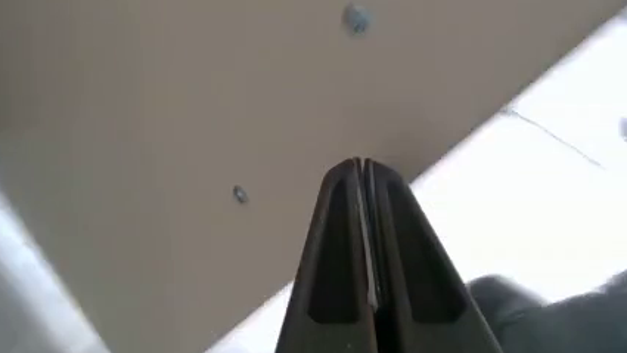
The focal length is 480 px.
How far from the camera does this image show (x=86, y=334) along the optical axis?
2.250 ft

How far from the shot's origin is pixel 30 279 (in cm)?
68.2

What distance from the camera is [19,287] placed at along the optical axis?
26.41 inches

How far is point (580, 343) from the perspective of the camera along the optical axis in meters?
0.287

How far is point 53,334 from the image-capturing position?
0.665 meters

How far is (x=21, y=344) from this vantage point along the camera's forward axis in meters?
0.641
